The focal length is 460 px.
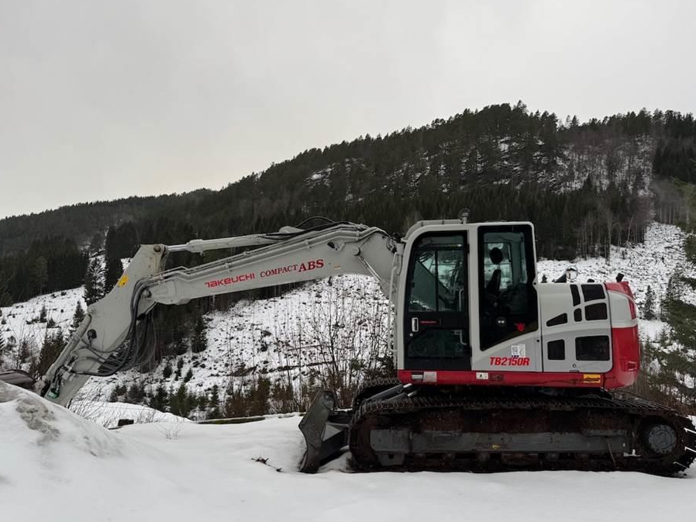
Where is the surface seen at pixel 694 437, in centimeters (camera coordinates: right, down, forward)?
(407, 207, 523)

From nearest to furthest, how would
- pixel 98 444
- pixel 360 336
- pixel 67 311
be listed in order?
pixel 98 444 → pixel 360 336 → pixel 67 311

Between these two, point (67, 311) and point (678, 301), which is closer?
point (678, 301)

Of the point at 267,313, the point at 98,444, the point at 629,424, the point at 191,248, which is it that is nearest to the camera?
the point at 98,444

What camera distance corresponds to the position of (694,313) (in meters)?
14.7

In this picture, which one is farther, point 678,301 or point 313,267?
point 678,301

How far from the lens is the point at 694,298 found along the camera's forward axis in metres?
19.3

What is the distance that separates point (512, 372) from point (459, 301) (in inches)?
41.4

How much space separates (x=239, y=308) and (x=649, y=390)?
29174mm

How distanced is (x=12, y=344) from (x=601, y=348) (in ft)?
45.7

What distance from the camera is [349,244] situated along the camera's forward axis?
6.36 meters

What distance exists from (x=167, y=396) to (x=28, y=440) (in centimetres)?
2257

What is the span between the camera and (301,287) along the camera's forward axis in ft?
101

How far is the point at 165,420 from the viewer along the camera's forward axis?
8.69m

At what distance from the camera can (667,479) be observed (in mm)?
4883

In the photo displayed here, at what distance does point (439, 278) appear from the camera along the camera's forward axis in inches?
223

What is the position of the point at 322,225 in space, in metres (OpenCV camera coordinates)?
(-0.37, -0.51, 6.57)

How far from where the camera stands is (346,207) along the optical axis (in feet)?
217

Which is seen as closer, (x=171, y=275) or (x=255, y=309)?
(x=171, y=275)

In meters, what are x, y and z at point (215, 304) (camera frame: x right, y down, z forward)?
(-10.48, 3.44, 36.75)

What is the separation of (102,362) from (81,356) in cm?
34

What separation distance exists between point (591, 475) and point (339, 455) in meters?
3.07

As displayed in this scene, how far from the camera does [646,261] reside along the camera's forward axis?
49.9m
